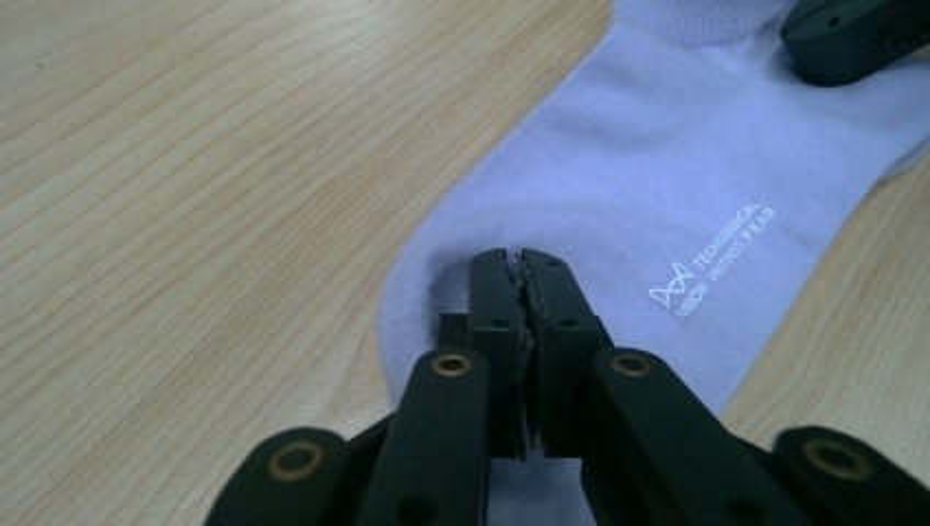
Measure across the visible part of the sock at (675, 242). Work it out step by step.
Actual size ~ 7.9 cm
Edges: (523, 123), (777, 322)
Size in the image = sqrt((777 - 523)**2 + (322 - 123)**2) = 323 px
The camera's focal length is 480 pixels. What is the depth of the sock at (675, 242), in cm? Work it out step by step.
Distance = focal length * actual size / size in the image = 480 * 7.9 / 323 = 11.7 cm
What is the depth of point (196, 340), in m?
0.12
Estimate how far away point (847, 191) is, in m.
0.12
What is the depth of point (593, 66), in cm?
13.6
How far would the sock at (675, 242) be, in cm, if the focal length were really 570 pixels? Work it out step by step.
Distance = focal length * actual size / size in the image = 570 * 7.9 / 323 = 13.9 cm
